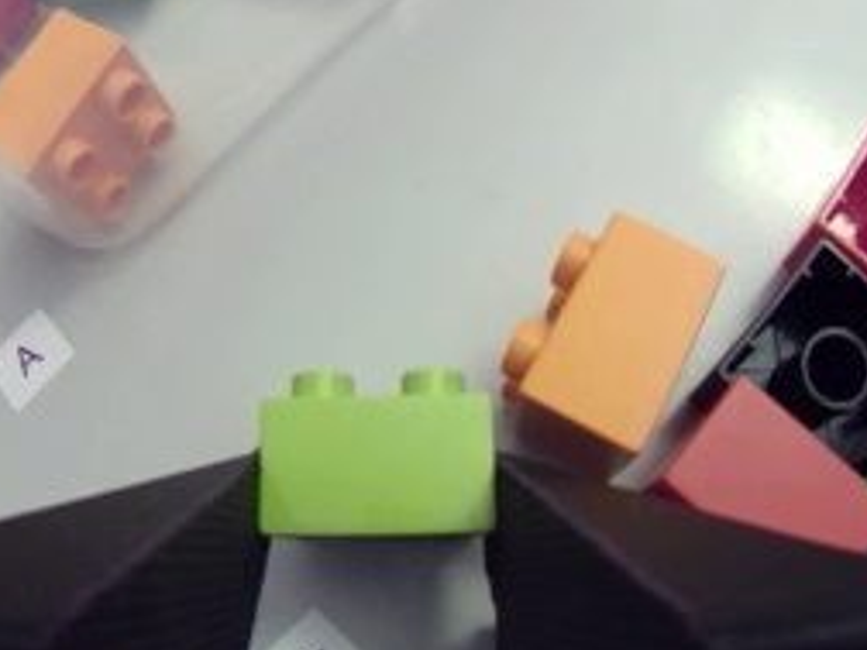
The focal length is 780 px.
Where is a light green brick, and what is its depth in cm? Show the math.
Pixel: (380, 462)
Endpoints: (259, 452), (493, 452)
Size in the image = 493 - 259 = 234 px
Physical size ≈ 3.2 cm
Depth = focal length × physical size / size in the image = 780 × 3.2 / 234 = 10.7 cm
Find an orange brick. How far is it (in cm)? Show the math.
Pixel: (593, 355)
Endpoints: (552, 296), (682, 361)
Size in the image = √((682 - 552)² + (361 - 296)²) = 145 px
Physical size ≈ 2.1 cm
Depth = focal length × physical size / size in the image = 780 × 2.1 / 145 = 11.3 cm
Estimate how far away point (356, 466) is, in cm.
10.4
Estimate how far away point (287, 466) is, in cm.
10.4
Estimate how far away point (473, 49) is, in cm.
16.3
